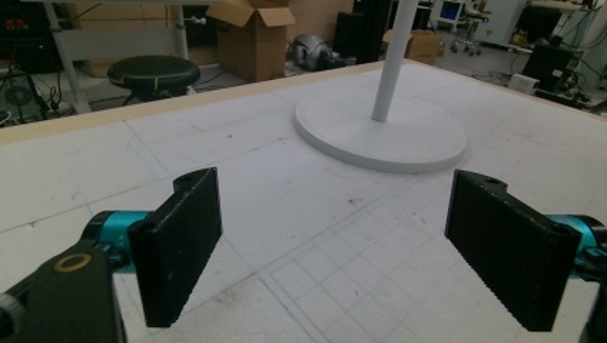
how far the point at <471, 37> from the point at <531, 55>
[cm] 158.7 centimeters
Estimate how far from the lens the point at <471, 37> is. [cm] 415.1 centimeters
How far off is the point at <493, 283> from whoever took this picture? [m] 0.082 meters
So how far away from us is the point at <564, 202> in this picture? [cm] 29.1 centimeters
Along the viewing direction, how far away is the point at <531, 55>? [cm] 277.0 centimeters
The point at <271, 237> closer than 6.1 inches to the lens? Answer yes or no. no
